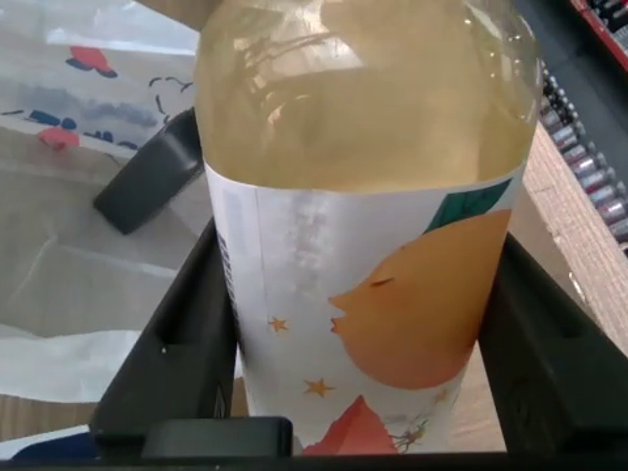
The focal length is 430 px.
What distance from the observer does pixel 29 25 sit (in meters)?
0.230

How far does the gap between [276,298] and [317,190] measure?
25mm

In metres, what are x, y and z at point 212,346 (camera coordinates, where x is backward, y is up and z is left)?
(-0.079, -0.020, 0.019)

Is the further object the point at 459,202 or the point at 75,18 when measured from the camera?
the point at 75,18

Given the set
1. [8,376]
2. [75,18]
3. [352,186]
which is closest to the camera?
[352,186]

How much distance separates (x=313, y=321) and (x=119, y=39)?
25.1 cm

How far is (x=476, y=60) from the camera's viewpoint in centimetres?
6.6

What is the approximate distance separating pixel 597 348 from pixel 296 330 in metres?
0.053

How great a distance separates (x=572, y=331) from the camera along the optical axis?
3.09 inches

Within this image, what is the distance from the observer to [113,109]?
0.944ft

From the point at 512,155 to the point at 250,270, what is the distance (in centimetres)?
4.9

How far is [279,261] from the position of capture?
7.3 centimetres

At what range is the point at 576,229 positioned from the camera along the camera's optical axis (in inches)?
9.35

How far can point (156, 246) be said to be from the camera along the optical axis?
0.320 m

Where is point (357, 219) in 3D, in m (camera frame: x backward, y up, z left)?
(-0.066, 0.003, -0.007)

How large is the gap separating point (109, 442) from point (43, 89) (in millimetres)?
260

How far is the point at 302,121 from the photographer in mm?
63

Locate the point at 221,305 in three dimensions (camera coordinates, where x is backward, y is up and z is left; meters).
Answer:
(-0.088, -0.014, 0.019)

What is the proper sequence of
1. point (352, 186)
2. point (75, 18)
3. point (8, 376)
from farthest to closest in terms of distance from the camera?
point (75, 18) > point (8, 376) > point (352, 186)

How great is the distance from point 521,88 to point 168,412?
7.6cm

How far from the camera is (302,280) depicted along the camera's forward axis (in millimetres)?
74

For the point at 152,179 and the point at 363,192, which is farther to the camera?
the point at 152,179

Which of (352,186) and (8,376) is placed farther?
(8,376)
